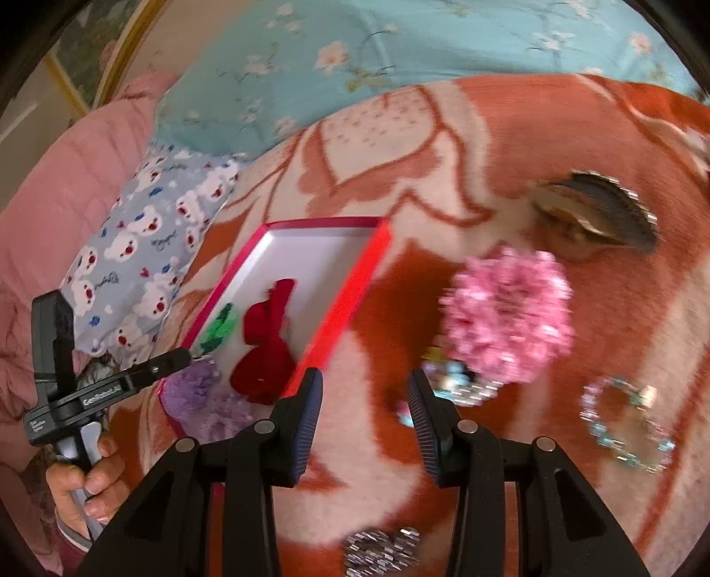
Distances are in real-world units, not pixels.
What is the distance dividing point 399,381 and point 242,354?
0.173 meters

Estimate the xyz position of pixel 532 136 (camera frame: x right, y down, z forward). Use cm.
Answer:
(20.5, -20.2, 23.4)

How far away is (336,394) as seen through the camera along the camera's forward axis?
203 mm

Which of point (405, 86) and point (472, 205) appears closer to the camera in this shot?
point (472, 205)

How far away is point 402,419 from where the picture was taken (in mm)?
171

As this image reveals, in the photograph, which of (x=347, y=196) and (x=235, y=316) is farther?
(x=347, y=196)

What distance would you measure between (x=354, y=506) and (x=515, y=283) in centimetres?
17.8

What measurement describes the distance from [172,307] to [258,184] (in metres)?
0.294

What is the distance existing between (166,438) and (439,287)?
35.5cm

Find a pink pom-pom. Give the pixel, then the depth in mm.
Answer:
(510, 311), 141 mm

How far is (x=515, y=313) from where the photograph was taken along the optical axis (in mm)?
139

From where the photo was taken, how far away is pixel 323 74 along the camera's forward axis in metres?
0.341

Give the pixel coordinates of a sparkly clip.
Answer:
(382, 551)

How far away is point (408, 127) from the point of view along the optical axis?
33.3 cm

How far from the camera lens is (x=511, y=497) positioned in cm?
10.5

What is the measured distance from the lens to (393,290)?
0.236 metres

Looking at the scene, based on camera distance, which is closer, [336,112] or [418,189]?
[418,189]

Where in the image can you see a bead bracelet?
(626, 426)

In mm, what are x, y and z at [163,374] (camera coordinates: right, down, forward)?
(-160, 56, 175)

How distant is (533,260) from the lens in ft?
0.482
